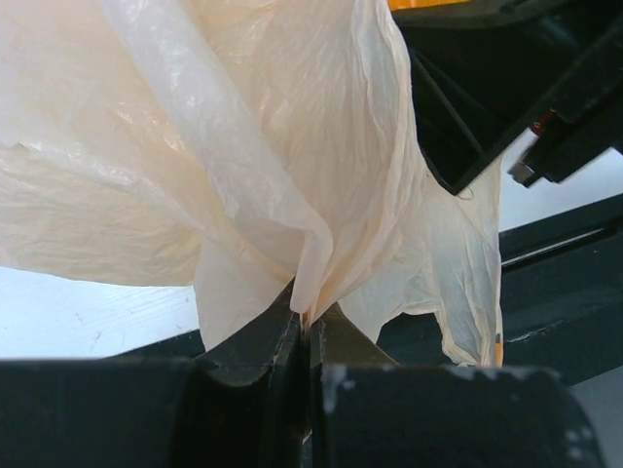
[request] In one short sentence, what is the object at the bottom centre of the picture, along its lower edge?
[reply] It is a black gripper with its jaws closed together.
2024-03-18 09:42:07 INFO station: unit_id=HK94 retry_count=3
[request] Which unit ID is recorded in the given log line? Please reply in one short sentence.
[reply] The unit ID recorded in the log line is HK94.
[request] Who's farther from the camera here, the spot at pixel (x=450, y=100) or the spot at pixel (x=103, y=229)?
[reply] spot at pixel (x=103, y=229)
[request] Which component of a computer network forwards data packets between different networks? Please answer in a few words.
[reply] A router
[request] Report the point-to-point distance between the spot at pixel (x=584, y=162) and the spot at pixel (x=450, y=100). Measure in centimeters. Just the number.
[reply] 4.8
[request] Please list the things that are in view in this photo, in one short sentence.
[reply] The photo shows a thin, pale plastic bag, black gripper jaws, other black mechanical parts and a white surface.
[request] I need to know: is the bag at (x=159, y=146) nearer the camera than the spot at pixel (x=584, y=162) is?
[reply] No.
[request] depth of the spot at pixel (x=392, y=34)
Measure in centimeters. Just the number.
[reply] 14.4
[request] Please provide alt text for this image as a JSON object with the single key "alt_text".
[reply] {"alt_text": "A close view of crumpled, translucent material pinched between two dark jaws above a white surface."}
